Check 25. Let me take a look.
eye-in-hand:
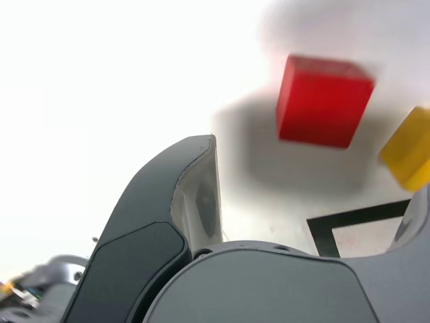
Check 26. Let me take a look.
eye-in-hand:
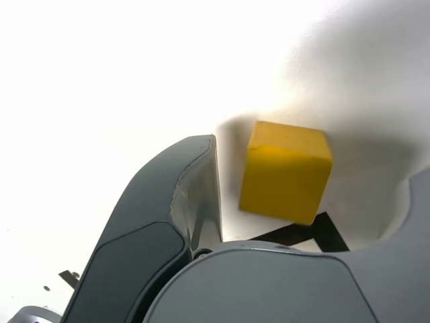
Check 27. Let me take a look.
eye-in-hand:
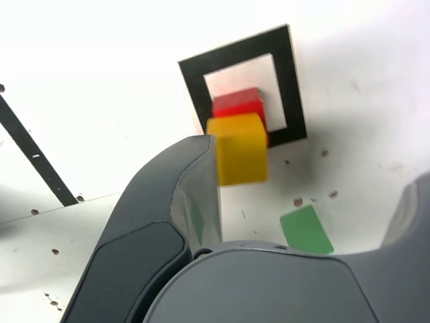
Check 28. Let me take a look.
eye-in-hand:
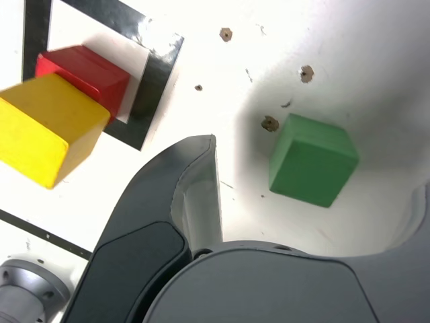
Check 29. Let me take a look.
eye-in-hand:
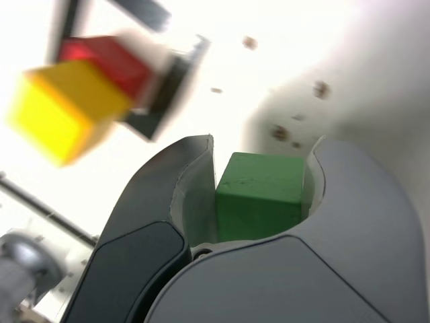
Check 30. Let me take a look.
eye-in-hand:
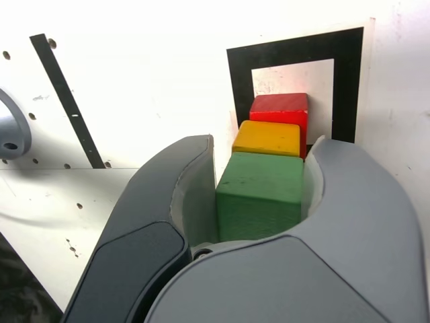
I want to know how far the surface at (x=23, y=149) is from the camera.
12.8 inches.
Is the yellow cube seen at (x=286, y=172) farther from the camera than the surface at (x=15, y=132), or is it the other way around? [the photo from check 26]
The surface at (x=15, y=132).
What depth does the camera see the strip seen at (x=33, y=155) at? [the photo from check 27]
10.9 inches.
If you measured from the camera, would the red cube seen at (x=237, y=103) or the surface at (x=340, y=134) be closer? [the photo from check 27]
The red cube seen at (x=237, y=103).
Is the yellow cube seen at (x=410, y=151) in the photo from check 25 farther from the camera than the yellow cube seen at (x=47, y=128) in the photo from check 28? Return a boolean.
True
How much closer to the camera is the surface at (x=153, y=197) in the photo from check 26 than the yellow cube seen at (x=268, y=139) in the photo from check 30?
3.3 inches.
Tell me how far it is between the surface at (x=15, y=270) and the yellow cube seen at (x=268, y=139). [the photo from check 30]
30.5 inches.
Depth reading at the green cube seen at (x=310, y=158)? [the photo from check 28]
5.9 inches.
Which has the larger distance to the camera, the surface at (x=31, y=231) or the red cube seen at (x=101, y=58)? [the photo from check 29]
The surface at (x=31, y=231).
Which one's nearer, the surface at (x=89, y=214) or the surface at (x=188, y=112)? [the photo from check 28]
The surface at (x=188, y=112).
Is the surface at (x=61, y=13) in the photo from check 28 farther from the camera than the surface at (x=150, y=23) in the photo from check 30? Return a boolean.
False
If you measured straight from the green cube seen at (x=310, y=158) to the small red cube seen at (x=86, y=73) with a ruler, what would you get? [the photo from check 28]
5.6 inches.
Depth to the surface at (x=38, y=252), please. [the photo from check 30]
18.9 inches.
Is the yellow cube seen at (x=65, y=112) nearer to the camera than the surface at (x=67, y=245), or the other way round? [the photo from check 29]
The yellow cube seen at (x=65, y=112).
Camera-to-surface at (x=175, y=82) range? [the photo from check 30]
9.3 inches.
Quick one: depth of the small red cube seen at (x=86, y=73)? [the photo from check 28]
6.2 inches.
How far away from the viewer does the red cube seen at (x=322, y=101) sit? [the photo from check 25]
5.4 inches.
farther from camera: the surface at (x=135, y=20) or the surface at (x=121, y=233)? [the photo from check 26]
The surface at (x=135, y=20).
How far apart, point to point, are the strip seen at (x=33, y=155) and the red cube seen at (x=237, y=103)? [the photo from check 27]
8.9 inches.
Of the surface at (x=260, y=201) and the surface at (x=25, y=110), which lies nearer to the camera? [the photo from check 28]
The surface at (x=25, y=110).
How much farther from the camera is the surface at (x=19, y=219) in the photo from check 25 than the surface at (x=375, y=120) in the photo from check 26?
6.3 inches.
